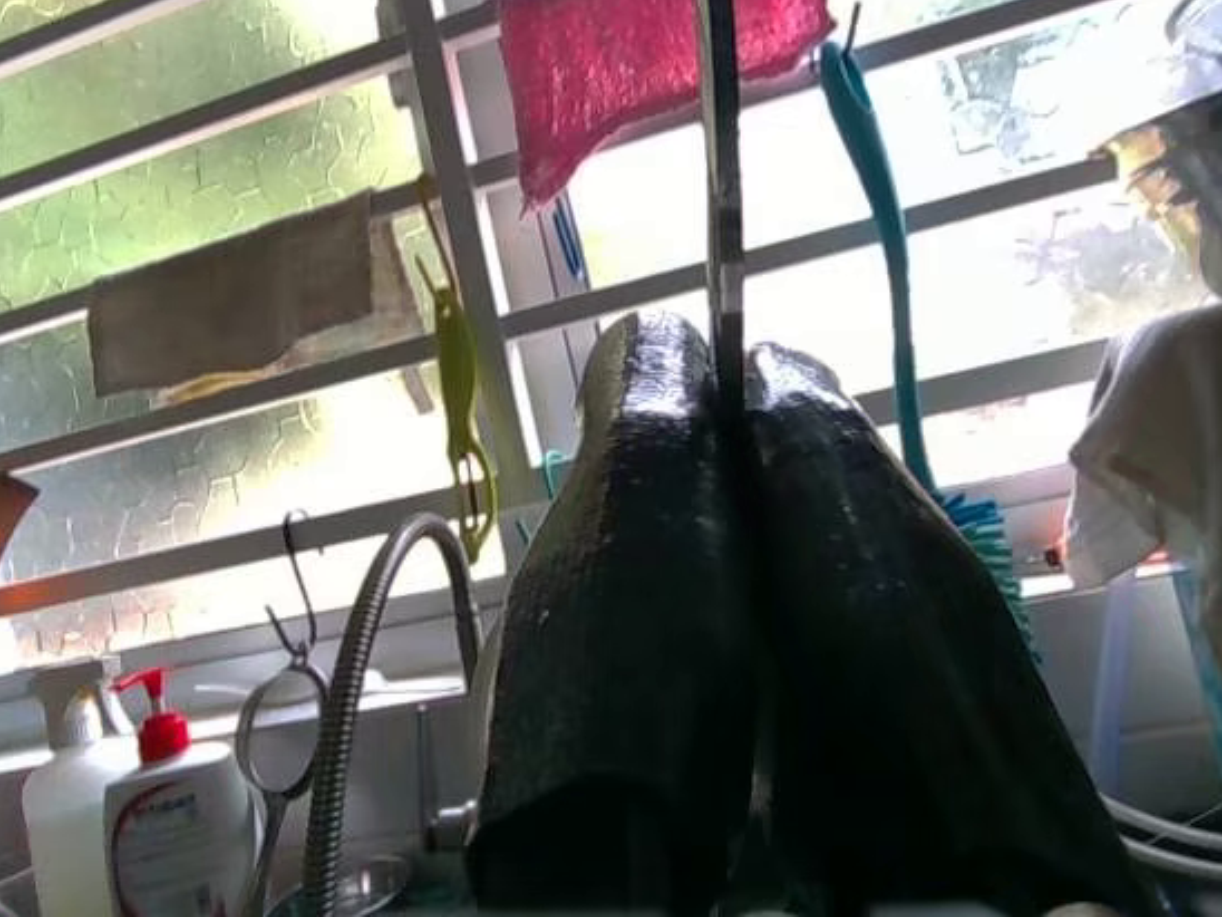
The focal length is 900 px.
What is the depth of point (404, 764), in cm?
57.9
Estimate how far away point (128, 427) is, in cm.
78.6
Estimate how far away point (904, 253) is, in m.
0.471
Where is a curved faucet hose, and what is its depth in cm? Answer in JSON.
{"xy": [340, 710], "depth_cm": 38.2}
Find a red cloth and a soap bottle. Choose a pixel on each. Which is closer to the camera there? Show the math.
Red cloth: at (598, 41), depth ≈ 62.1 cm
Soap bottle: at (181, 817), depth ≈ 56.2 cm
Depths: 56.2 < 62.1
Closer: soap bottle
